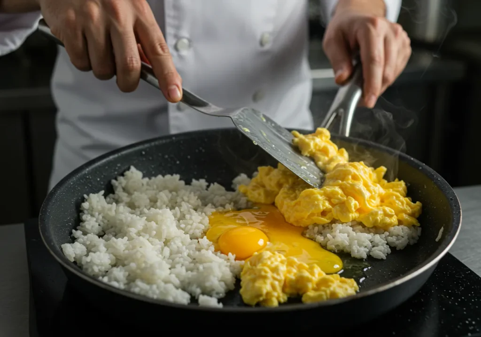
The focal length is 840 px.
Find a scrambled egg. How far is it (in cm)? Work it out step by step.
Pixel: (336, 190)
Opposite edges: (240, 185), (421, 206)
Apparent span = √((421 - 240)² + (206 - 185)²) = 182 px
Physical span ≈ 14.4 cm
Depth = focal length × physical span / apparent span = 840 × 14.4 / 182 = 66.5 cm
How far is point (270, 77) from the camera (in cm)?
84.3
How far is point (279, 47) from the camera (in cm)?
84.2
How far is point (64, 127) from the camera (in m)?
0.84
